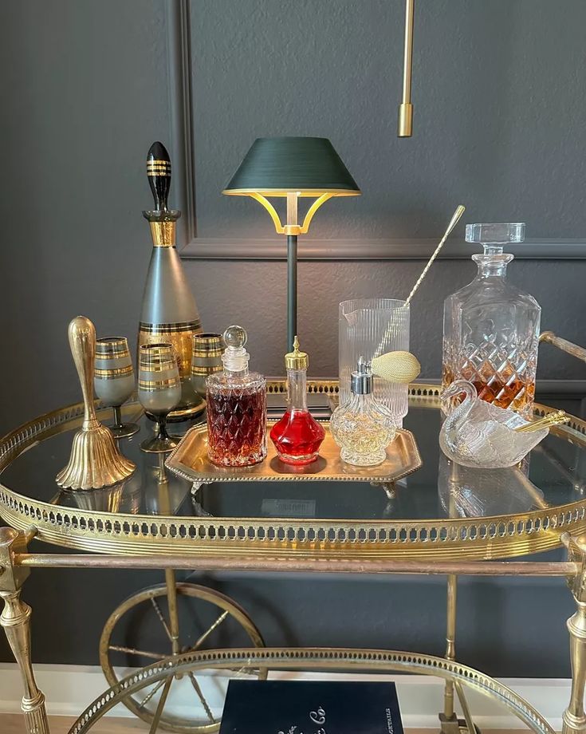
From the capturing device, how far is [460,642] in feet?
3.48

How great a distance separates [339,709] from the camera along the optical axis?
836 millimetres

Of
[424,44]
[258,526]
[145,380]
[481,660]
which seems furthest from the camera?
[481,660]

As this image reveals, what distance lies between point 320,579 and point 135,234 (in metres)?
0.66

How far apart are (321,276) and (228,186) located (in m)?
0.27

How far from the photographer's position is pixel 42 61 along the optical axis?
901 millimetres

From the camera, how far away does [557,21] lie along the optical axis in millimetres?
858

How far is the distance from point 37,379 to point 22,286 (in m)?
0.16

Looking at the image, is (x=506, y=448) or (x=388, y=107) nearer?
(x=506, y=448)

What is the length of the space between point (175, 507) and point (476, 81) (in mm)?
743

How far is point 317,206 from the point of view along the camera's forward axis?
802 millimetres

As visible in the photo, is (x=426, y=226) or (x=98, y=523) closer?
(x=98, y=523)

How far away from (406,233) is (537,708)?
867mm

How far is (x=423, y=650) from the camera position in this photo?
1.07 metres

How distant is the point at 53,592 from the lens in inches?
42.2

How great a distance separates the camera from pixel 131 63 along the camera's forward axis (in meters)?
0.90

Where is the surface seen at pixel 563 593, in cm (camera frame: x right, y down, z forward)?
(47, 39, 103)

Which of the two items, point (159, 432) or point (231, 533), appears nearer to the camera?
point (231, 533)

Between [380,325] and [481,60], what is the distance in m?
0.45

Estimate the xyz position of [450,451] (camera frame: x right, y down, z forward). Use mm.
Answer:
(178, 96, 671)

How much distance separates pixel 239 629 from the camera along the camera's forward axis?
3.54 feet

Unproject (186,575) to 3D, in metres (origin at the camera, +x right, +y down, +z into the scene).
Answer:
(-0.19, 0.37, 1.06)

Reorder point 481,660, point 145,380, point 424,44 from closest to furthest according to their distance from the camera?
point 145,380, point 424,44, point 481,660
